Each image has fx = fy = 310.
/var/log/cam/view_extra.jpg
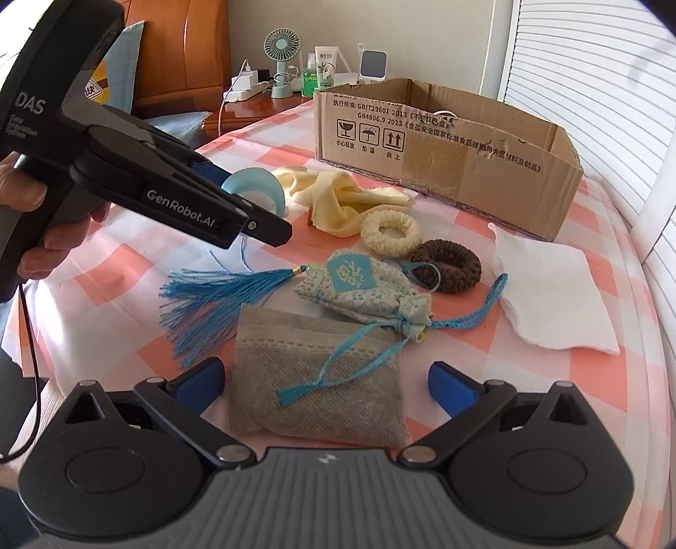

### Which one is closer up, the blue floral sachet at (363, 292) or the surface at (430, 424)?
The surface at (430, 424)

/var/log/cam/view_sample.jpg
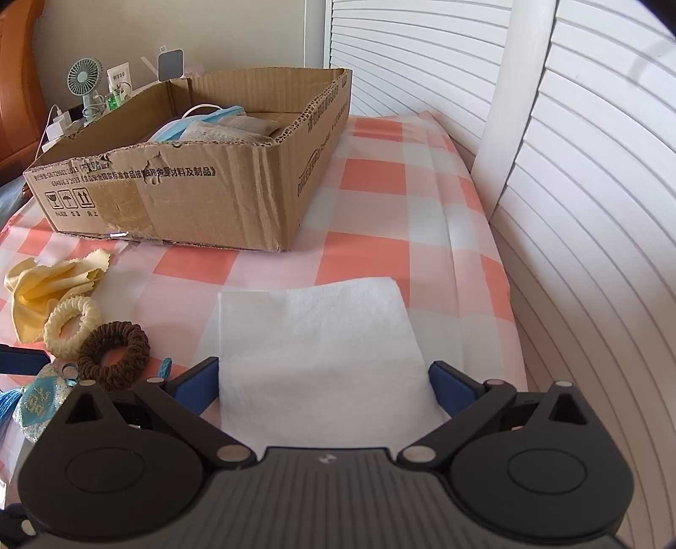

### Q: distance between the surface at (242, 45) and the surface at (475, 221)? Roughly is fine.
90cm

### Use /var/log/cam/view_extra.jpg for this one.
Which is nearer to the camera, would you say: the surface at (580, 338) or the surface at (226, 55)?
The surface at (580, 338)

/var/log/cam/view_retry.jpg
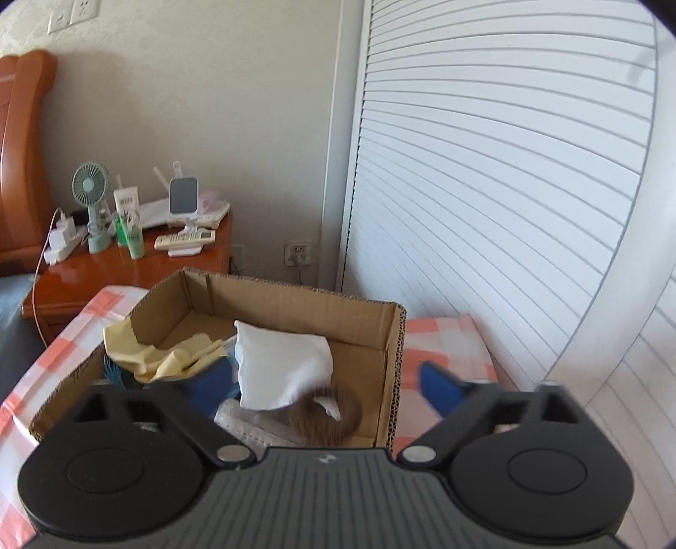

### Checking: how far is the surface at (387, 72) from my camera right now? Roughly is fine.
56cm

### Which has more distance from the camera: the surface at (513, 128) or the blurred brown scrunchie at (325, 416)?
The surface at (513, 128)

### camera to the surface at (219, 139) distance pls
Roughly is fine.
75cm

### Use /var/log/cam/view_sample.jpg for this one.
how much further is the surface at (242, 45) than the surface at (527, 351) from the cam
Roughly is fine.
44cm

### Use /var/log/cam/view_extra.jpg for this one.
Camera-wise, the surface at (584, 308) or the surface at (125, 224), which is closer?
The surface at (584, 308)

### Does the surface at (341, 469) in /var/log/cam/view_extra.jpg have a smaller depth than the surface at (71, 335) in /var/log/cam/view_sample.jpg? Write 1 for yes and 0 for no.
1

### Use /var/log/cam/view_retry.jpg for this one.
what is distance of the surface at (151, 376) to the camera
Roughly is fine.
24cm

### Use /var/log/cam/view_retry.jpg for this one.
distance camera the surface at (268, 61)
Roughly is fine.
66cm

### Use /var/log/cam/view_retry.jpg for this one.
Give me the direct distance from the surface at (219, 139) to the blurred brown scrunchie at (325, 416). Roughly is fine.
78cm

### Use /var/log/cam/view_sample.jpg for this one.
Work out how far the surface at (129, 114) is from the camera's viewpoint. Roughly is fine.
28cm

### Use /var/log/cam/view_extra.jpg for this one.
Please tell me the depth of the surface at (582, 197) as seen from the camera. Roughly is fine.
31cm

